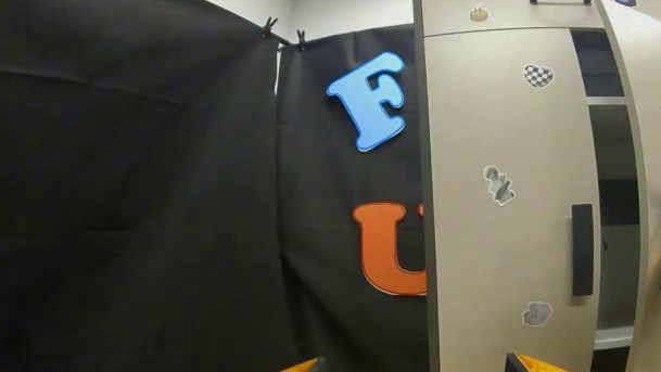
d(point <328, 154>, the beige shoe cabinet at <491, 174>) - 26.1 inches
camera range to the beige shoe cabinet at <491, 174> - 17.7 inches
more remote of point <348, 178> and point <466, 152> - point <348, 178>
